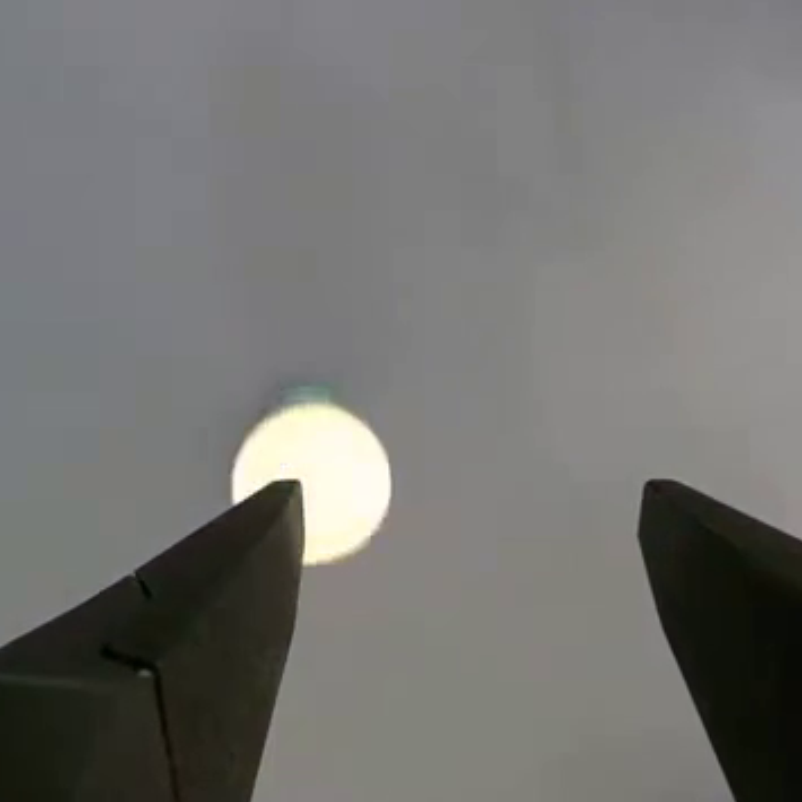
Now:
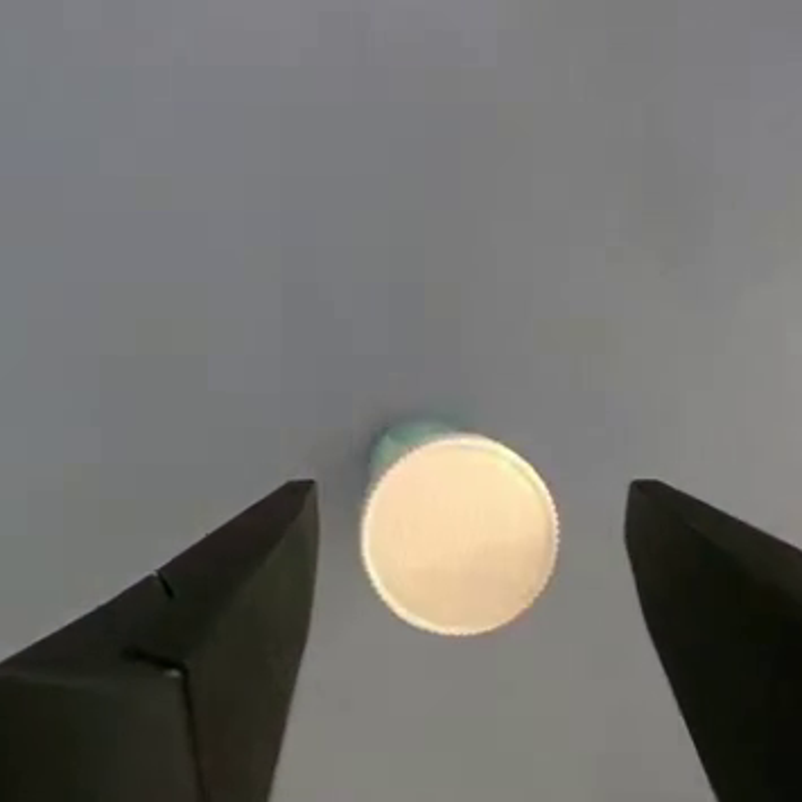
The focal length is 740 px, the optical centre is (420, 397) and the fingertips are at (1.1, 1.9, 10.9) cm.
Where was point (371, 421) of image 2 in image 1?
[264, 391]
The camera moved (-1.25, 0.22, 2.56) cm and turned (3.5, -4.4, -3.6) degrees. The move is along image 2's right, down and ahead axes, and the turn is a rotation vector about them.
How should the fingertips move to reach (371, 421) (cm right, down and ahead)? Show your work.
In image 1: (264, 391)
Lens distortion: small
With the camera's turn undone = (264, 391) rotated by (-3.5, 4.4, 3.6) degrees = (322, 428)
Disparity in x = 322 - 371 = -49 px
Pixels from centre = 322 - 420 = -98 px
Depth = (focal length · move right - pixels from centre · move ahead) / disparity = (740 · (-1.25) - (-98) · 2.56) / (-49) = (-925 - (-250.88)) / (-49) = -674.12 / (-49) = 13.8 cm
Right of the camera = (x - centre x) · depth / focal length = (371 - 420) · 13.8 / 740 = -0.9 cm
Down from the camera = (y - centre y) · depth / focal length = (421 - 397) · 13.8 / 740 = 0.4 cm
From the fingertips = (right, down, depth) - fingertips = (-0.9, 0.4, 13.8) - (1.1, 1.9, 10.9) = (-2.0, -1.5, 2.9) cm
Would closing now pinch that exact spot? no
